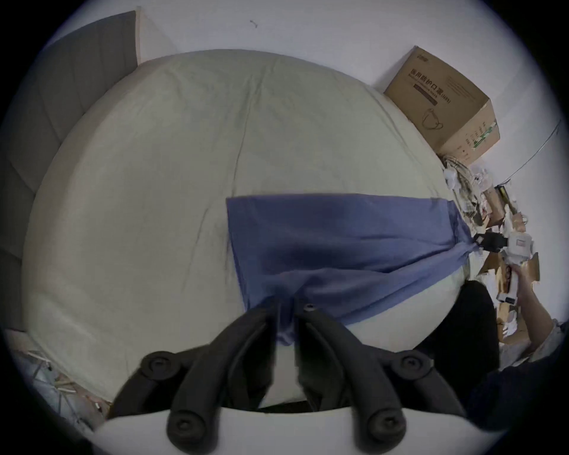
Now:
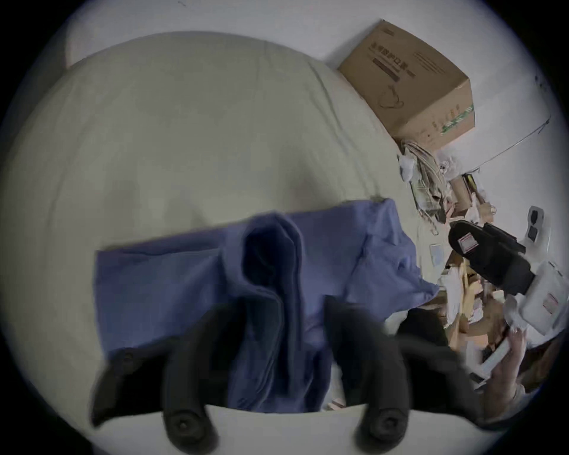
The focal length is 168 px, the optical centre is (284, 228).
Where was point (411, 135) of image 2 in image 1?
[450, 152]
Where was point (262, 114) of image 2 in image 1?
[371, 136]
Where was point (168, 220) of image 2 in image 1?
[357, 185]
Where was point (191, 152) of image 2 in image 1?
[352, 153]
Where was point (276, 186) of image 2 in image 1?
[394, 180]
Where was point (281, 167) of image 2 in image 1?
[392, 170]
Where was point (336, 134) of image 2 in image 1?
[407, 152]
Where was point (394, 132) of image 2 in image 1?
[437, 149]
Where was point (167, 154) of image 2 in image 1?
[340, 150]
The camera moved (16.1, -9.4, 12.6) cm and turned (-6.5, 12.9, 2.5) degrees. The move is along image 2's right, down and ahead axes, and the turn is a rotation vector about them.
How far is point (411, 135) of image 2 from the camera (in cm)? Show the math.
Same point in image 1: (450, 152)
Lens distortion: too large to triangulate
Estimated depth ≈ 55.7 cm
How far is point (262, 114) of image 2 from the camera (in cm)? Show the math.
Same point in image 1: (371, 136)
Lens distortion: too large to triangulate
Estimated depth ≈ 22.7 cm
